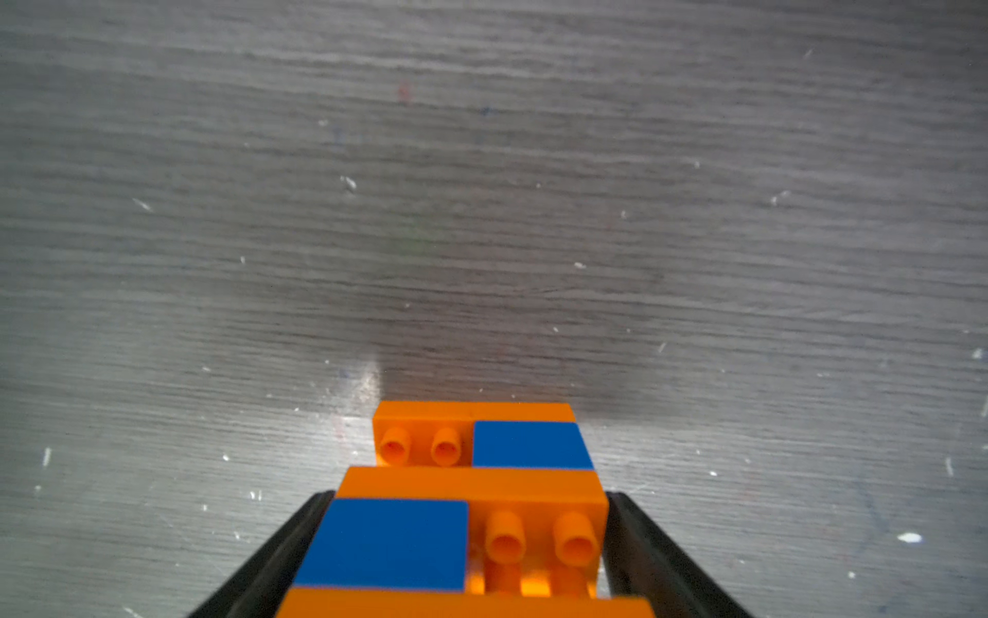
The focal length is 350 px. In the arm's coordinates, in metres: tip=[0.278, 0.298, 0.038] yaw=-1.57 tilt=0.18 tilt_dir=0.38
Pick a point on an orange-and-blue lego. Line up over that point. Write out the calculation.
Orange-and-blue lego: at (471, 481)
Going straight down, the gripper lands at: (489, 445)
Error right in the picture ≈ -0.003 m
Error up in the picture ≈ 0.016 m, ignoring height (the point only appears below the landing spot because of the viewpoint)
Picture right, in the arm's axes = (cos(yaw), sin(yaw)) = (cos(-1.57), sin(-1.57)) = (0.001, -1.000)
Picture up, in the arm's axes = (-sin(yaw), cos(yaw)) = (1.000, 0.001)
Move = error right × picture right + error up × picture up = -0.003 × (0.001, -1.000) + 0.016 × (1.000, 0.001) = (0.016, 0.003) m
New position = tip + move = (0.278, 0.298) + (0.016, 0.003) = (0.294, 0.301) m
Distance to move = √(0.016² + 0.003²) = 0.016 m
Lined up before the move (within 0.02 m)? 0.016 < 0.02, so yes
